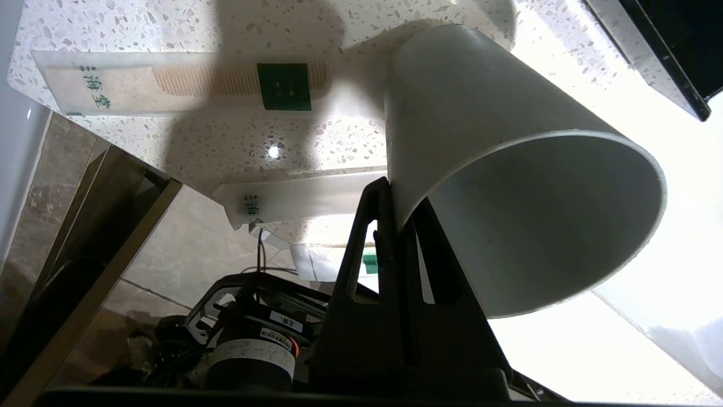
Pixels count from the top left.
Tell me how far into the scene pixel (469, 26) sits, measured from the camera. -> ~7.6 in
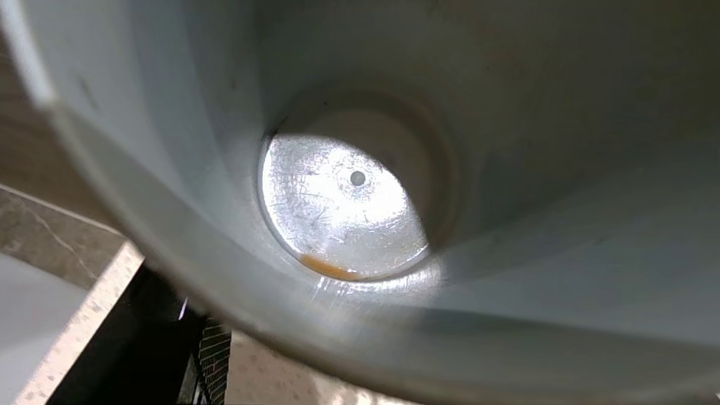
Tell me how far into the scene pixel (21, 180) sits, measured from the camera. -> ~21.5 in
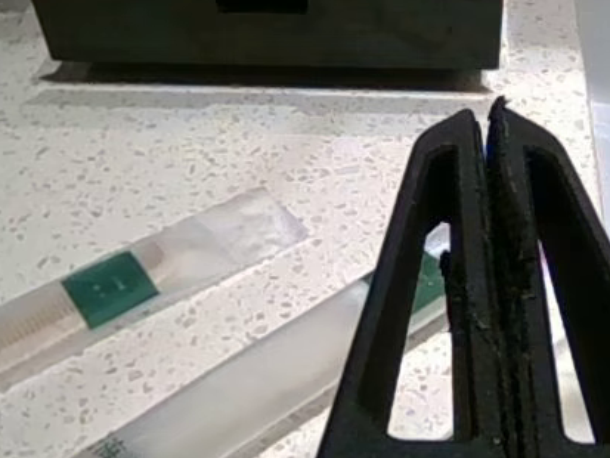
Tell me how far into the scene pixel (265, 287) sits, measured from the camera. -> ~14.3 in
